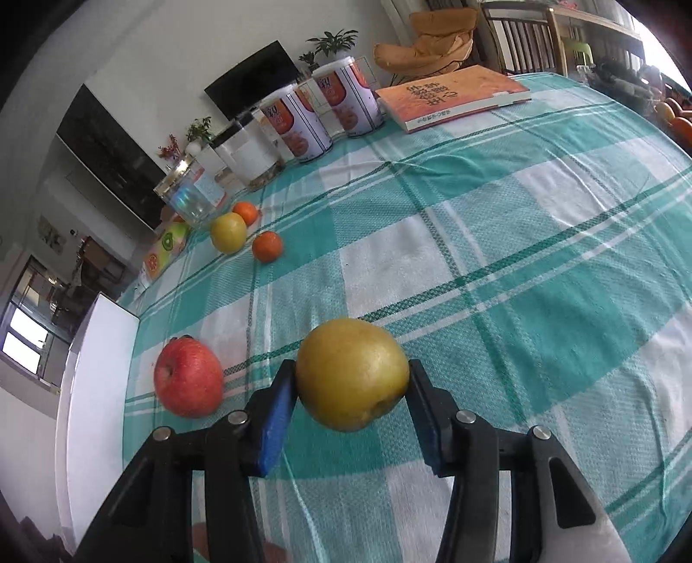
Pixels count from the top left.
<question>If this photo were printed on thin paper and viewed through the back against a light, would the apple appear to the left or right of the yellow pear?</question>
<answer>right</answer>
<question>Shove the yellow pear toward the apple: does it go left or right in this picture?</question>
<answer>left</answer>
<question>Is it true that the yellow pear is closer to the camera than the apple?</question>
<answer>yes</answer>
